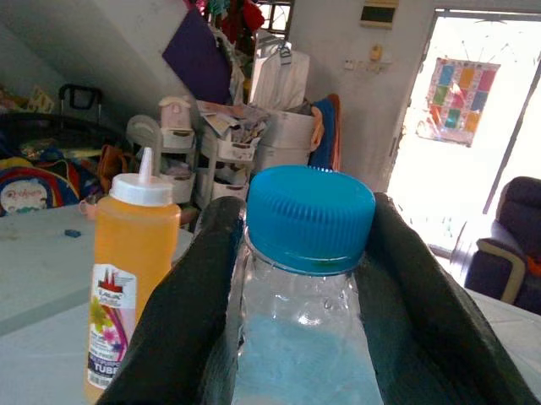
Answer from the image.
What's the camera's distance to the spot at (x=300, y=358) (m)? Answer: Its depth is about 0.092m.
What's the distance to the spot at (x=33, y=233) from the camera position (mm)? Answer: Estimated at 997mm.
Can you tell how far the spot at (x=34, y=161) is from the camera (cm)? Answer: Somewhere near 135.5cm.
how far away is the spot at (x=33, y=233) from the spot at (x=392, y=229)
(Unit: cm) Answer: About 117.1cm.
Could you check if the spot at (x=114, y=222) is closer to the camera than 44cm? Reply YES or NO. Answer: YES.
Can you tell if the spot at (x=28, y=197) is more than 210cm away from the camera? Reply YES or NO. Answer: NO.
